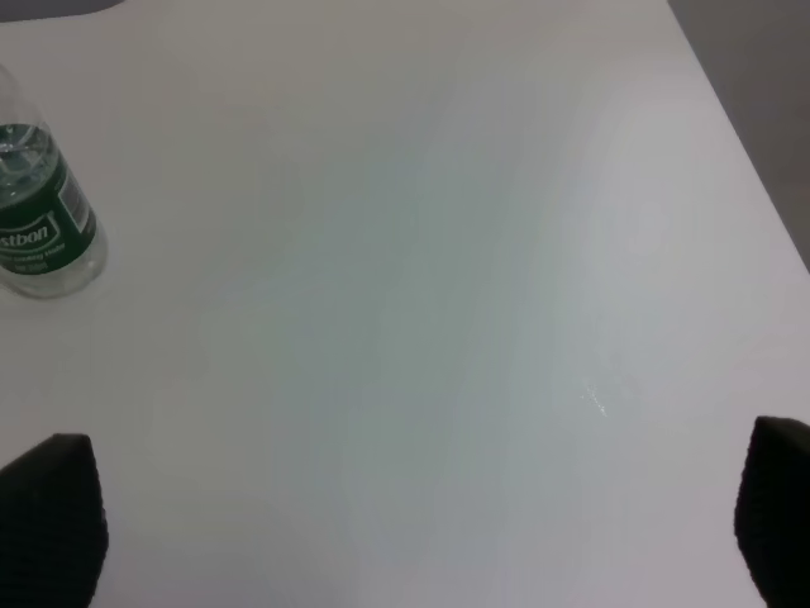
forward reach from the jaw tips to the bottle	251 mm
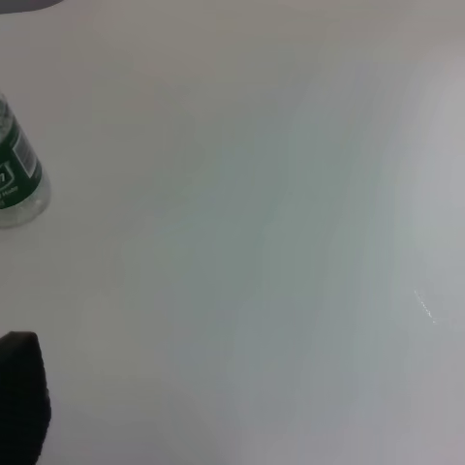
forward reach from the jaw tips to the bottle	251 mm
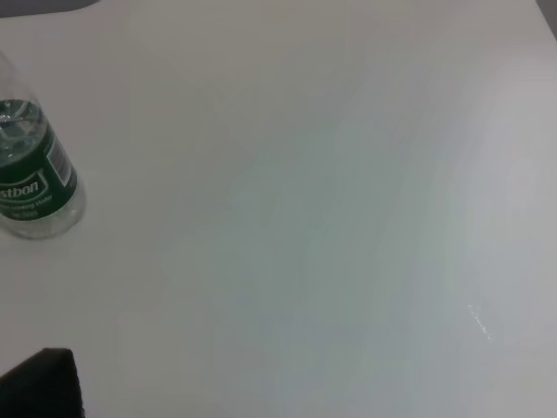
forward reach from the jaw tips to the bottle	252 mm
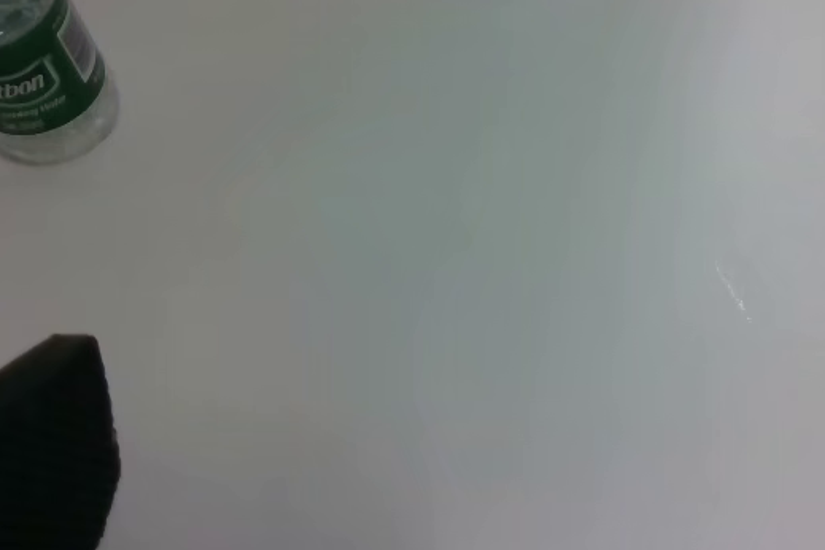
forward reach from the jaw tips to the bottle near (50, 88)	252 mm
